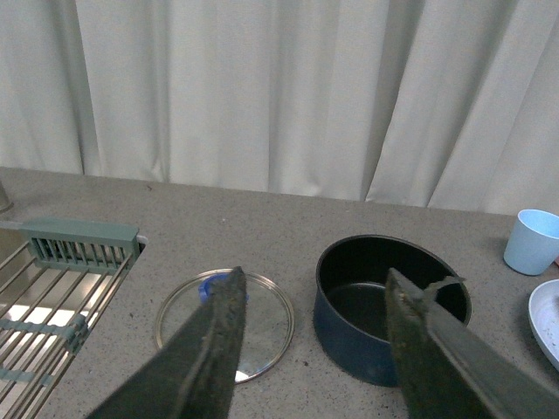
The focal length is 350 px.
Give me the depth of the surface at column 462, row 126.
Close to 23.9 in.
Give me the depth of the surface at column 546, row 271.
Close to 21.9 in.
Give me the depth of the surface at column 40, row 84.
Close to 24.7 in.
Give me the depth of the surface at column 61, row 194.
Close to 26.4 in.
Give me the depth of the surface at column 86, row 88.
Close to 25.5 in.
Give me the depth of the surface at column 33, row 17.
Close to 22.4 in.
